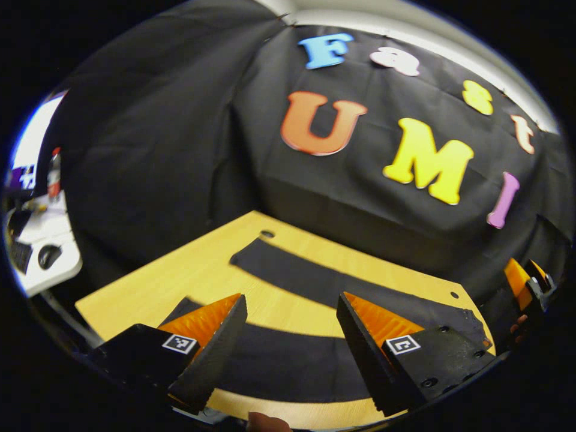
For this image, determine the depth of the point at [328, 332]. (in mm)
about 295 millimeters
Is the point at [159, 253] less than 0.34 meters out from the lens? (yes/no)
no
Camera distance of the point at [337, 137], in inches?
about 25.4 inches
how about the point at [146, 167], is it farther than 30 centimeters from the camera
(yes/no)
yes
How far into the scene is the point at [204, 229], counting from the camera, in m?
about 0.864 meters
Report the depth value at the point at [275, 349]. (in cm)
about 23.6 centimeters
